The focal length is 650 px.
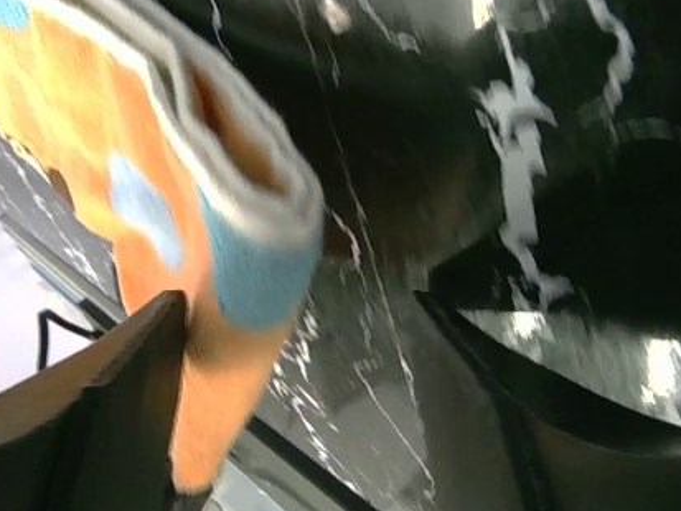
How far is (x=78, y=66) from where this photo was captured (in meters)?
0.16

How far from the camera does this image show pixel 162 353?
0.12 meters

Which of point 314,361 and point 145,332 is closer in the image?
point 145,332

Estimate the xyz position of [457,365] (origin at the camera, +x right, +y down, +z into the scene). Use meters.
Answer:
(0.018, 0.017, 0.104)

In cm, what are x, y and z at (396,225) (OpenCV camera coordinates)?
(1.2, -0.7, 14.1)

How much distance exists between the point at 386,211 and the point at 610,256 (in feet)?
0.16

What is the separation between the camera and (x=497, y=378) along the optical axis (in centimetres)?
9.3

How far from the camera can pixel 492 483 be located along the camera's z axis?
0.288ft

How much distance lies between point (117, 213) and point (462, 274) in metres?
0.13

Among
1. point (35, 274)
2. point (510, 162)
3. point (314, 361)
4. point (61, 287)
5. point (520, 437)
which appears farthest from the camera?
point (35, 274)

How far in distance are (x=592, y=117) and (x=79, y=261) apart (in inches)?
18.18

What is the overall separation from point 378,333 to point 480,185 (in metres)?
0.08

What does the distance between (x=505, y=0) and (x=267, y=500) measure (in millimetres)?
529

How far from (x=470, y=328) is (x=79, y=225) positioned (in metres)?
0.34

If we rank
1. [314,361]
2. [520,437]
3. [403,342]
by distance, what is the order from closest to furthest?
[520,437] → [403,342] → [314,361]

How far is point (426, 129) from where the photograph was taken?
0.376 feet

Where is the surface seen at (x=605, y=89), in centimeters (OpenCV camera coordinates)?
(3.5, -2.2, 8.5)

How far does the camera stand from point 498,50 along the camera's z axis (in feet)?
0.30

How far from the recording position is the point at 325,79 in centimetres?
12.5

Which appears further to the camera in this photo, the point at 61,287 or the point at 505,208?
the point at 61,287

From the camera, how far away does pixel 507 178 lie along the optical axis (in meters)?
0.11

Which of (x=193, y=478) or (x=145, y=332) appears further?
(x=193, y=478)

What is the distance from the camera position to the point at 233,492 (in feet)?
2.36
